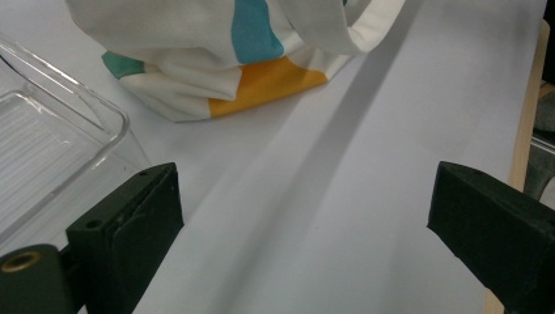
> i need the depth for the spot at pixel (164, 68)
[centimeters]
17.8 centimeters
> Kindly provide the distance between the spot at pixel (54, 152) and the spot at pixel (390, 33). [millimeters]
317 millimeters
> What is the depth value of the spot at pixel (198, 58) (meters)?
0.170 meters
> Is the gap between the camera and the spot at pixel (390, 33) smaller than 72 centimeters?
Yes
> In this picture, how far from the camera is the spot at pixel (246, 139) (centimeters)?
21.3 centimeters
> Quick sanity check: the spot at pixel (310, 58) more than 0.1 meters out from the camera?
Yes
